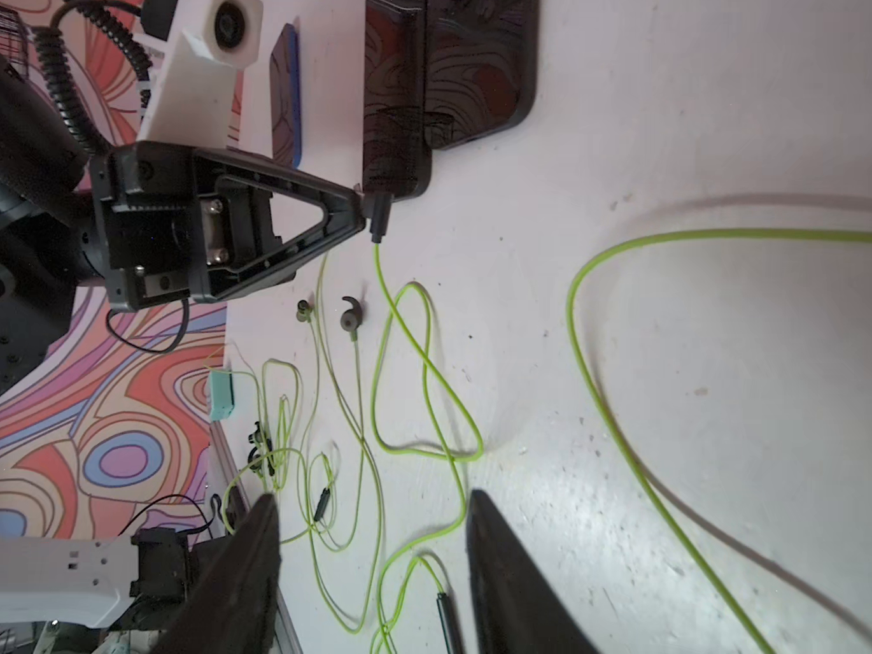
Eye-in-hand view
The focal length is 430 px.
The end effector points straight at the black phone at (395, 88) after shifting 0.012 m to the right and 0.062 m up.
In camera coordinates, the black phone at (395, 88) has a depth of 0.283 m.
